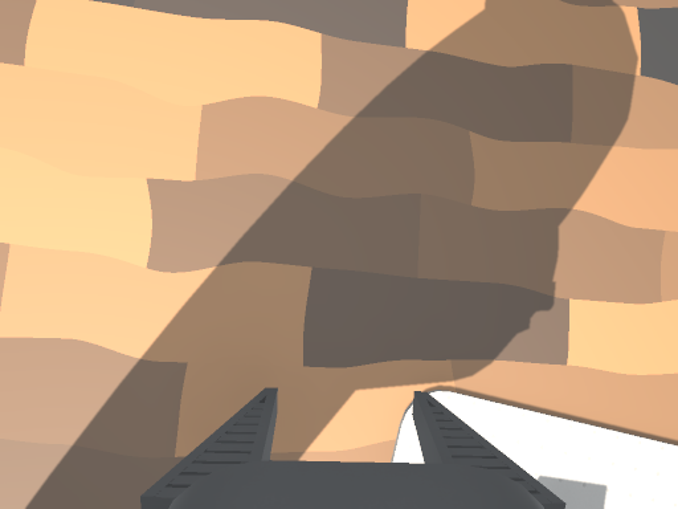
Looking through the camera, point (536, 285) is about 21.0 cm away.
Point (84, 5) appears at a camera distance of 18.7 cm.
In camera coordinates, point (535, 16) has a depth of 21.8 cm.
